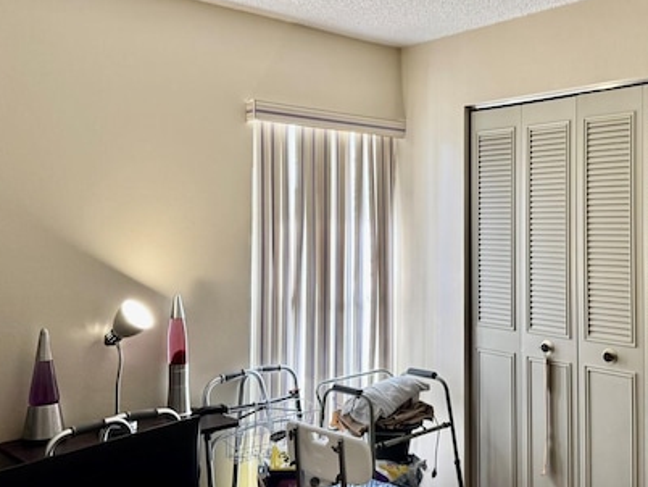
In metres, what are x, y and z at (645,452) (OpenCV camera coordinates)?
(1.30, 0.84, 2.88)

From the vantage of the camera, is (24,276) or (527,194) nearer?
(24,276)

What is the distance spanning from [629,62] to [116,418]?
7.73 ft

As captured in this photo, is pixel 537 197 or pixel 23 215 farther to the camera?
pixel 537 197

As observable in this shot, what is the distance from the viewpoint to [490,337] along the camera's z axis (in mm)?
3486

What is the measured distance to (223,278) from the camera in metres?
3.25

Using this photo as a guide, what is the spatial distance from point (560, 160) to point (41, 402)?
2275 millimetres

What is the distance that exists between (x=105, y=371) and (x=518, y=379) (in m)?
1.80

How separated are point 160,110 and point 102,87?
0.25m

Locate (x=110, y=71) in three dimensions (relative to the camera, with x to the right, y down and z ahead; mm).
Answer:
(-832, -675, 2914)

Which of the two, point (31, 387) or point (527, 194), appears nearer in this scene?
point (31, 387)

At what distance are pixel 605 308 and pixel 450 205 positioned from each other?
94cm

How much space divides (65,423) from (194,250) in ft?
2.69

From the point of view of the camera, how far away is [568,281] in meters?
3.14

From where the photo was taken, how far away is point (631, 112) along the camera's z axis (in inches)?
114

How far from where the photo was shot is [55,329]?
2.81 metres

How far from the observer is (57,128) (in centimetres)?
279

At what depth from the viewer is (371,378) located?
12.3 feet

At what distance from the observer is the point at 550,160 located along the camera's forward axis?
3.20 m

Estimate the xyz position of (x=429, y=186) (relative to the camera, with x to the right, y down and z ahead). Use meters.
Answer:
(0.55, -0.30, 3.73)

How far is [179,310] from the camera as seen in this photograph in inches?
119
